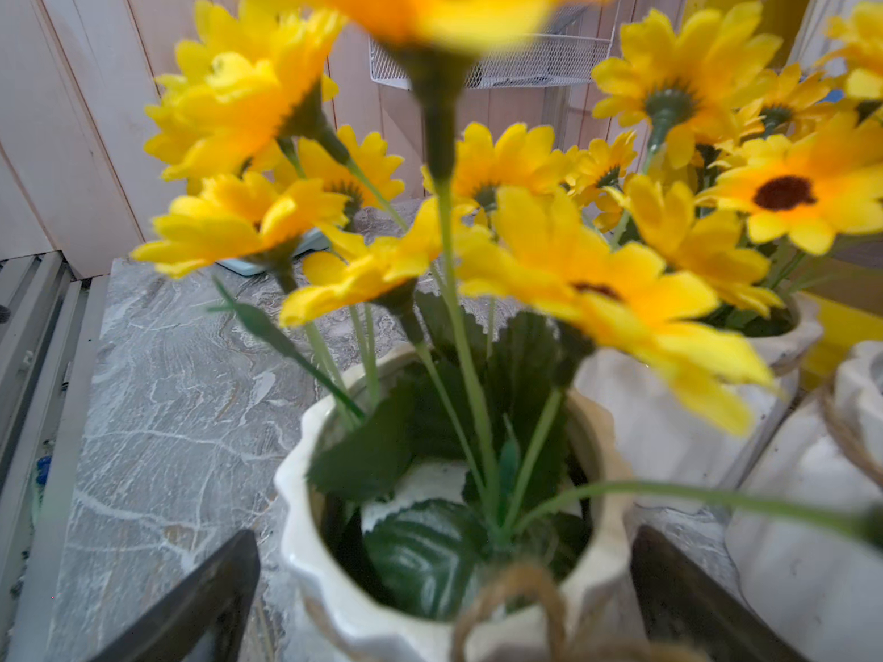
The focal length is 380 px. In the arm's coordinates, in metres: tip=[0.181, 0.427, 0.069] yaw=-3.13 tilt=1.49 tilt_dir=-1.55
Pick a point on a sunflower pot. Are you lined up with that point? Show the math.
Sunflower pot: at (876, 618)
Where the gripper would land if lowered vertically: (450, 551)
Error right in the picture ≈ 0.112 m
Error up in the picture ≈ -0.003 m
Picture right, in the arm's axes = (cos(yaw), sin(yaw)) = (cos(-3.13), sin(-3.13)) = (-1.000, -0.012)
Picture up, in the arm's axes = (-sin(yaw), cos(yaw)) = (0.012, -1.000)
Move = error right × picture right + error up × picture up = 0.112 × (-1.000, -0.012) + (-0.003) × (0.012, -1.000) = (-0.112, 0.002) m
New position = tip + move = (0.181, 0.427) + (-0.112, 0.002) = (0.069, 0.429) m
Distance to move = √((-0.112)² + 0.002²) = 0.112 m
Lined up (within 0.02 m)? 0.112 ≥ 0.02, so no
